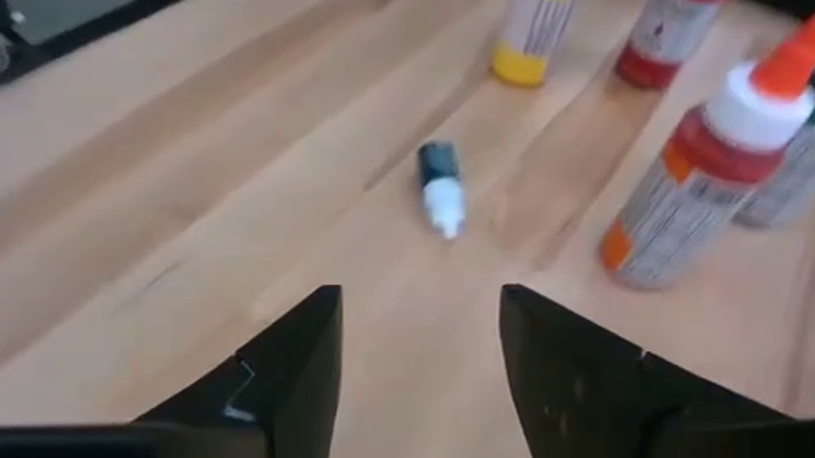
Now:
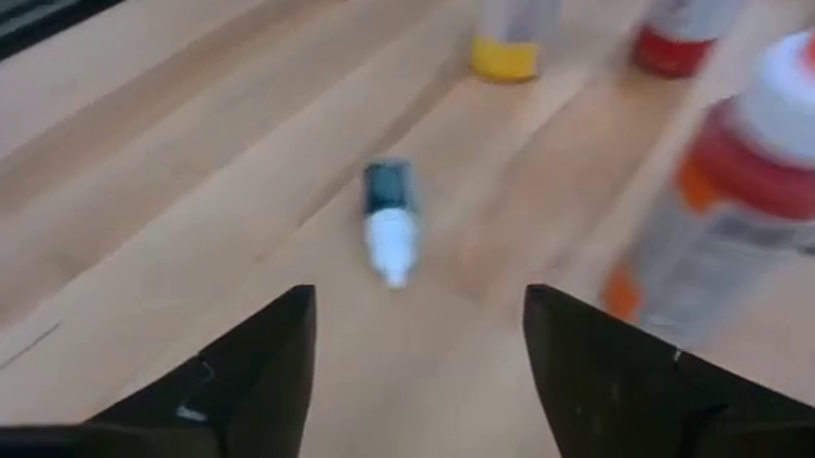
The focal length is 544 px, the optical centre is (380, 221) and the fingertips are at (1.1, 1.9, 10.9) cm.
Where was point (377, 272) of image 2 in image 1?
[434, 228]
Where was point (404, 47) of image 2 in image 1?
[434, 52]
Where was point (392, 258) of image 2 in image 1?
[446, 218]
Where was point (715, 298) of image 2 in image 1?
[688, 247]
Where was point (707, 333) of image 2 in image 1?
[677, 277]
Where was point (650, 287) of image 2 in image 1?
[639, 240]
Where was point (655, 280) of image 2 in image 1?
[643, 235]
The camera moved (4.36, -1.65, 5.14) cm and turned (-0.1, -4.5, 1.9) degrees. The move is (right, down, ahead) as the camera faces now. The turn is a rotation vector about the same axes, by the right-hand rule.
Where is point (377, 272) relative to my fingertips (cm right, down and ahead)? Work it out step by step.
Same point in image 1: (434, 228)
Lens distortion: small
With the camera's turn undone = (434, 228) rotated by (0.1, 4.5, -1.9) degrees = (478, 225)
Parallax in x = 478 − 377 = 101 px
Pixels from centre = 478 − 380 = 98 px
Depth = (focal length × move right − pixels from centre × move ahead) ÷ parallax = (544 × 4.36 − 98 × 5.14) ÷ 101 = (2371.84 − 503.72) ÷ 101 = 1868.12 ÷ 101 = 18.5 cm
Right of the camera = (x − centre x) × depth ÷ focal length = (377 − 380) × 18.5 ÷ 544 = -0.1 cm
Down from the camera = (y − centre y) × depth ÷ focal length = (272 − 221) × 18.5 ÷ 544 = 1.7 cm
Offset = (right, down, depth) − fingertips = (-0.1, 1.7, 18.5) − (1.1, 1.9, 10.9) = (-1.2, -0.2, 7.6) cm
Between the fingers? no
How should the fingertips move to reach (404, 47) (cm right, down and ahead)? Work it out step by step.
Same point in image 1: (434, 52)
Lens distortion: small
With the camera's turn undone = (434, 52) rotated by (0.1, 4.5, -1.9) degrees = (472, 47)
Parallax in x = 472 − 404 = 68 px
Pixels from centre = 472 − 380 = 92 px
Depth = (focal length × move right − pixels from centre × move ahead) ÷ parallax = (544 × 4.36 − 92 × 5.14) ÷ 68 = (2371.84 − 472.88) ÷ 68 = 1898.96 ÷ 68 = 27.9 cm
Right of the camera = (x − centre x) × depth ÷ focal length = (404 − 380) × 27.9 ÷ 544 = 1.2 cm
Down from the camera = (y − centre y) × depth ÷ focal length = (47 − 221) × 27.9 ÷ 544 = -8.9 cm
Offset = (right, down, depth) − fingertips = (1.2, -8.9, 27.9) − (1.1, 1.9, 10.9) = (0.1, -10.8, 17.0) cm
Between the fingers? no
